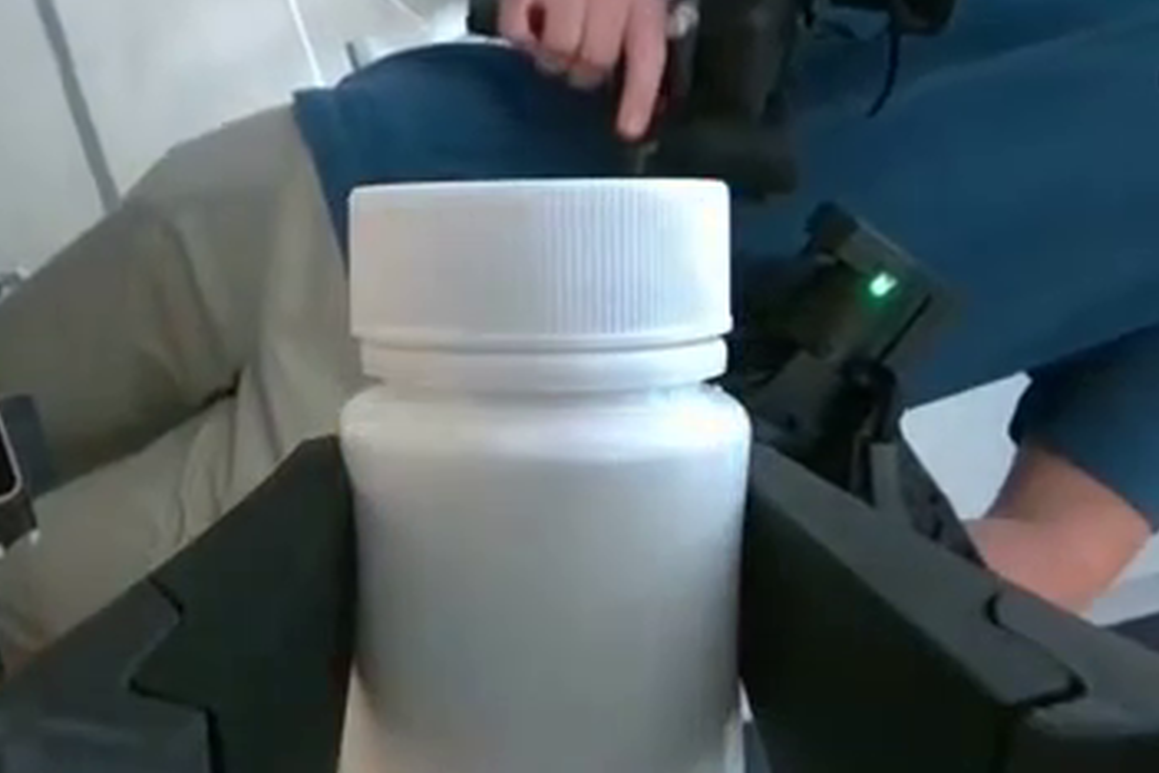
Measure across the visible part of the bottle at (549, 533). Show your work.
Actual size ≈ 3.2 cm
Edges: (358, 533), (737, 533)
Size in pixels = 737 - 358 = 379 px
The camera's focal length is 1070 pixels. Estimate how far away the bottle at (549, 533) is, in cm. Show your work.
Distance = focal length × actual size / size in pixels = 1070 × 3.2 / 379 = 9.0 cm
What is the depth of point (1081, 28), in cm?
55.6
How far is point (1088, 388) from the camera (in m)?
0.610
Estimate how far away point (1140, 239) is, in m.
0.561
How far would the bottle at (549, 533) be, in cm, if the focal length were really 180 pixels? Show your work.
Distance = focal length × actual size / size in pixels = 180 × 3.2 / 379 = 1.5 cm
